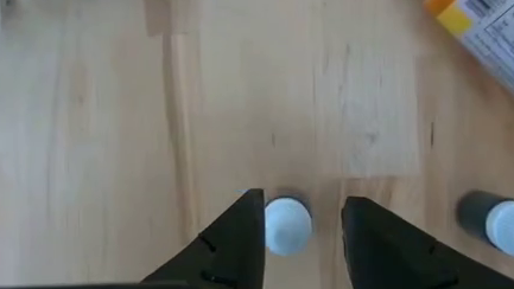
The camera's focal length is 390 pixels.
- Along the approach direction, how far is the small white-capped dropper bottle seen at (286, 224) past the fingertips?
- 0.016 m
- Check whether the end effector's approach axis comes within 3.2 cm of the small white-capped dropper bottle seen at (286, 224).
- yes
